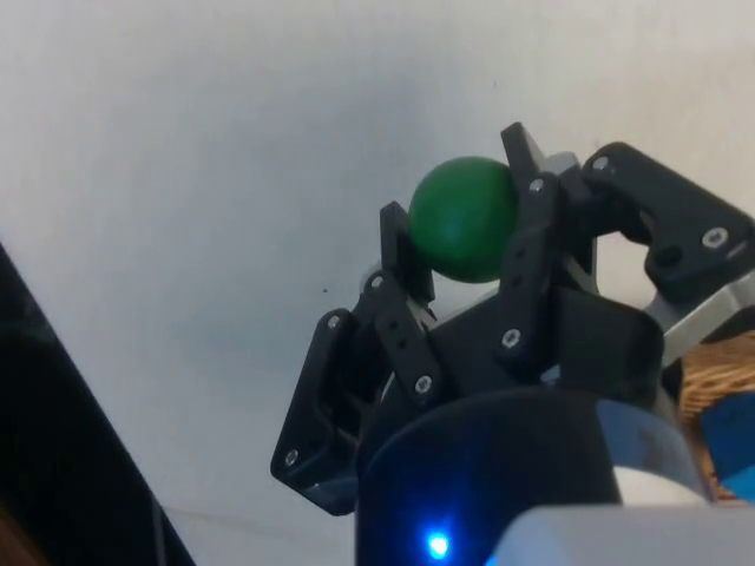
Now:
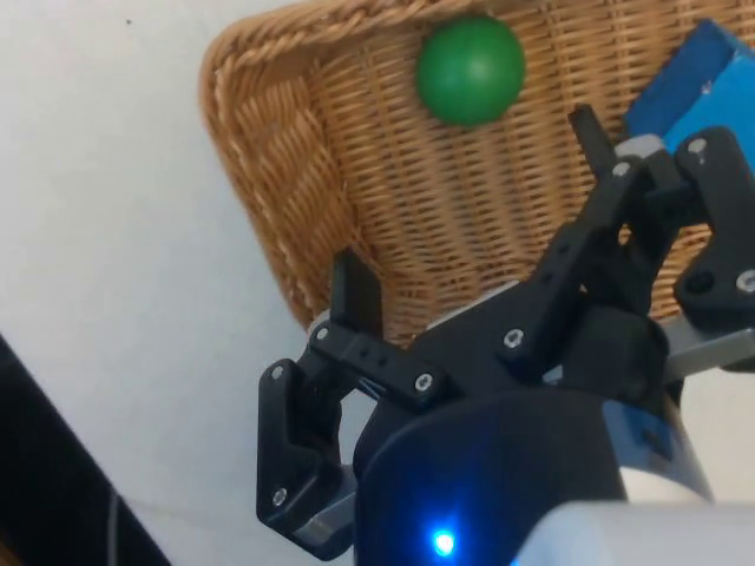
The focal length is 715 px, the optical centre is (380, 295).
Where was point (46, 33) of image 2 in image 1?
[251, 289]
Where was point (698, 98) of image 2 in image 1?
out of view
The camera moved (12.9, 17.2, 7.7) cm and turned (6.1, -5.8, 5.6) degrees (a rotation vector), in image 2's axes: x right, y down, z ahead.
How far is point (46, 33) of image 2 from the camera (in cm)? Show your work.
Match in image 1: (251, 289)
Lens distortion: small
With the camera's turn undone = (251, 289) rotated by (-6.1, 5.8, -5.6) degrees = (328, 374)
Disparity in y = 374 - 33 = 341 px
Pixels from centre = 374 - 295 = 79 px
Depth = (focal length · move down - pixels from centre · move ahead) / disparity = (715 · 17.2 - 79 · 7.7) / 341 = (12298 - 608.3) / 341 = 11689.7 / 341 = 34.3 cm
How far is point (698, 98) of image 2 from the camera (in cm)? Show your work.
Match in image 1: out of view, so can't triangulate
Depth by eye ≈ 26.1 cm
